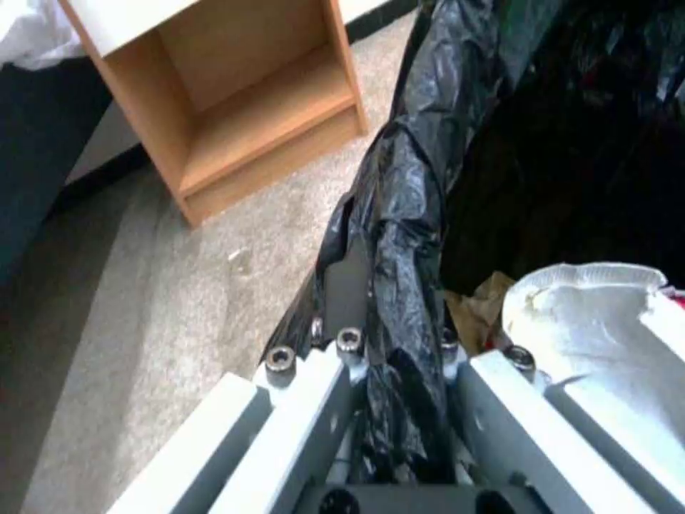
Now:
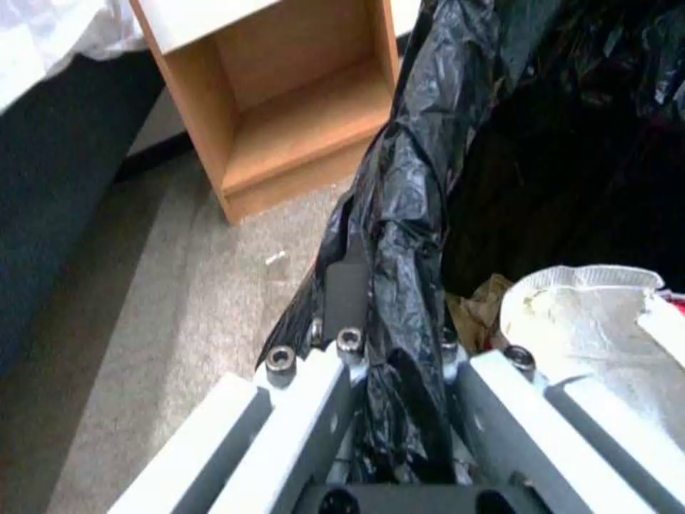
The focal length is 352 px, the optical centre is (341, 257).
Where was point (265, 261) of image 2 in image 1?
[228, 257]
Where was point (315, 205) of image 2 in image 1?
[277, 195]
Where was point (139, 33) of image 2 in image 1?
[77, 39]
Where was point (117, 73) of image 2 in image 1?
[57, 83]
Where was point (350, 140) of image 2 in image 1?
[307, 126]
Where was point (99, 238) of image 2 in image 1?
[59, 261]
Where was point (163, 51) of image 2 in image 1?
[102, 53]
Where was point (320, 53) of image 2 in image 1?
[274, 44]
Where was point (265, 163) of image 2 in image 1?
[222, 160]
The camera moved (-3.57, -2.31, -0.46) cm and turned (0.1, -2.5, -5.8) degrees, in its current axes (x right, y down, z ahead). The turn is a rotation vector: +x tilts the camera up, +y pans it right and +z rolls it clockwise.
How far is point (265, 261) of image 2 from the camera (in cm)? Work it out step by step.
In image 1: (228, 257)
Lens distortion: small
Corrected for the turn = (228, 257) rotated by (-0.1, 2.5, 5.8) degrees = (245, 247)
Shift in x = 245 - 265 = -20 px
Pixels from centre = 245 - 341 = -96 px
Depth = (focal length × move right - pixels from centre × move ahead) / shift = (352 × (-3.57) - (-96) × (-0.46)) / (-20) = (-1256.64 - 44.16) / (-20) = -1300.8 / (-20) = 65.0 cm
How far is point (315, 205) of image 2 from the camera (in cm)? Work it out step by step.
In image 1: (277, 195)
Lens distortion: small, but non-square pixels can throw off triangulation
Depth by eye ≈ 70.3 cm
